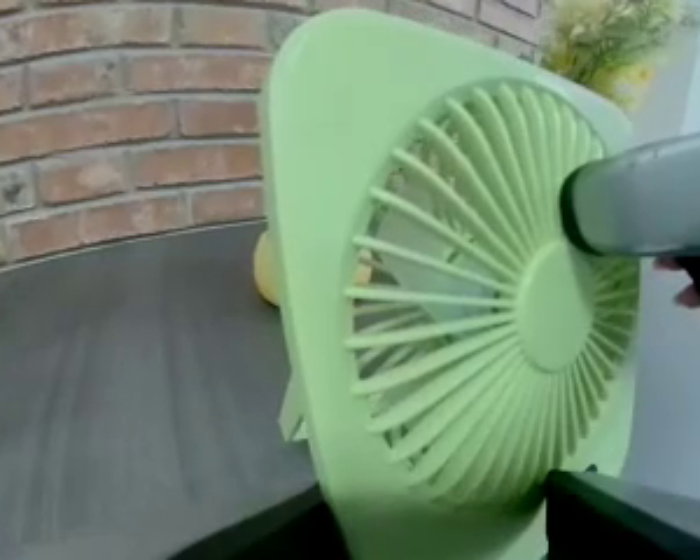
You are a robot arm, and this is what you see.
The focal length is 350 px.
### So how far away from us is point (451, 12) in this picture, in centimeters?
52.3

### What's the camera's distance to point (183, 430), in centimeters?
18.6

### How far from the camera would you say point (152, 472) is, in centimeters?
16.1

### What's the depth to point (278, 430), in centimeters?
18.5

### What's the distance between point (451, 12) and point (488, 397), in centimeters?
68.2

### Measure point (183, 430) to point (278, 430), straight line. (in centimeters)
5.4

